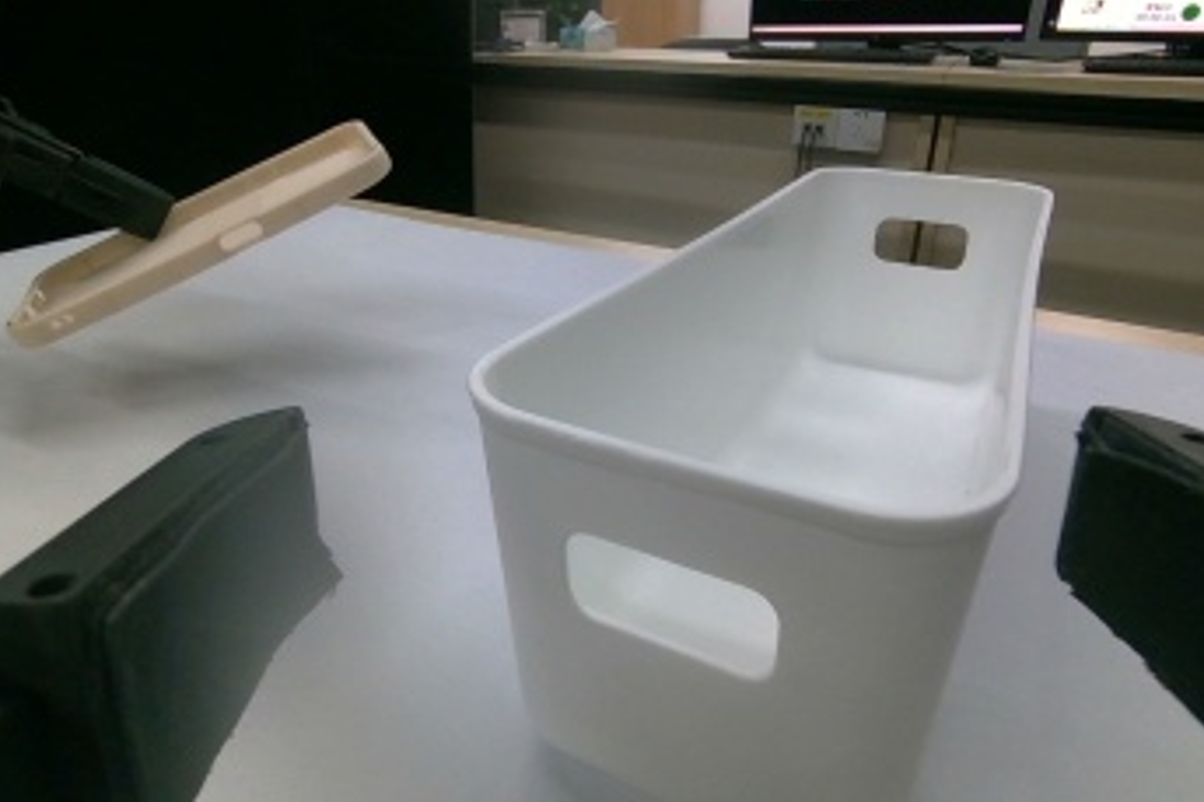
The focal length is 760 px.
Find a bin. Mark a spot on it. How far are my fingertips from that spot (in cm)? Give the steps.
Where the fingertips would meet: at (678, 424), depth ≈ 11.2 cm
Bin: at (754, 450), depth ≈ 30.2 cm
Ahead = object depth - fingertip depth = 30.2 - 11.2 = 19.0 cm
Right of the fingertips ≈ 4.5 cm
Down from the fingertips ≈ 2.1 cm
Distance = √(ahead² + right² + down²) = √(19.0² + 4.5² + 2.1²) = 19.6 cm
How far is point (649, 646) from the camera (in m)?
0.147
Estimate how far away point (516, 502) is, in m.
0.148
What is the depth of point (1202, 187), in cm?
125.6
